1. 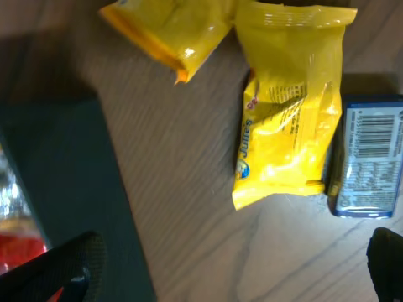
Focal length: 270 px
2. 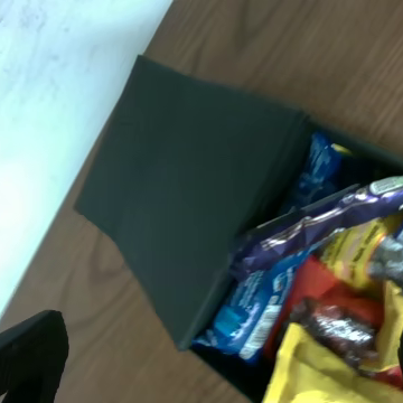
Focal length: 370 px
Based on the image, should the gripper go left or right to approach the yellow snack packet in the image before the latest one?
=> Right.
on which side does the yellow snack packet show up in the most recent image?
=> Right.
